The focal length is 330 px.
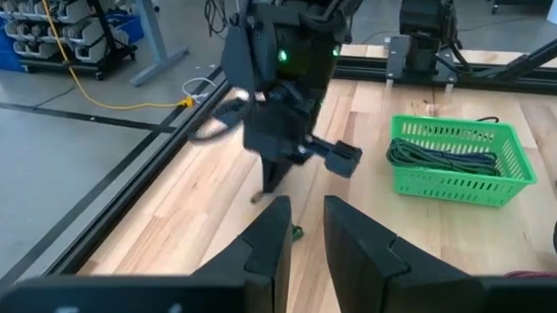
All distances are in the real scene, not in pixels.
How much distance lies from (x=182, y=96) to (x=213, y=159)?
2.090 metres

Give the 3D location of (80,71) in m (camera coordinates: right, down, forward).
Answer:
(-1.693, -0.727, 2.797)

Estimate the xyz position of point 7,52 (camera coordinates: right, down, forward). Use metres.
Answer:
(-2.413, -0.929, 2.903)

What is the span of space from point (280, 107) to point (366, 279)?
10.69 inches

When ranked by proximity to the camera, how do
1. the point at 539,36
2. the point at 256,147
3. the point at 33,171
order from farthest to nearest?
1. the point at 539,36
2. the point at 33,171
3. the point at 256,147

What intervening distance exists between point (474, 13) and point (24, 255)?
13.138ft

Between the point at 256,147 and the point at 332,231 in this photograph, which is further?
the point at 256,147

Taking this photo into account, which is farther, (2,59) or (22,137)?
(2,59)

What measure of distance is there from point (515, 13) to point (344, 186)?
3775 mm

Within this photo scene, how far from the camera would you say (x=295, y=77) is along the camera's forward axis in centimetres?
32.1

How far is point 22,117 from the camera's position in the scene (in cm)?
238.9

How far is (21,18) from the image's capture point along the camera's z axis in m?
2.636

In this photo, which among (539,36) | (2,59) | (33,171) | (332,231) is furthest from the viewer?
(2,59)

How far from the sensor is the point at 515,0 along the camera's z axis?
3335 mm

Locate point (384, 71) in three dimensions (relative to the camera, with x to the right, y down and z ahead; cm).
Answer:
(21.2, -16.9, 65.4)

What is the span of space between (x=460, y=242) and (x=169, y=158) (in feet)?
1.348

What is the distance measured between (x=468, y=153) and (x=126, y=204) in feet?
1.481

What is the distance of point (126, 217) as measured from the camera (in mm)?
428

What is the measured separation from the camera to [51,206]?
65.65 inches

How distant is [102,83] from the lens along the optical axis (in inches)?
107.22

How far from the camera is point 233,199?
0.440 m

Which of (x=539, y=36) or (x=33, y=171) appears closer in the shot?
(x=33, y=171)

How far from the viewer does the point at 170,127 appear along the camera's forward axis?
2135 millimetres
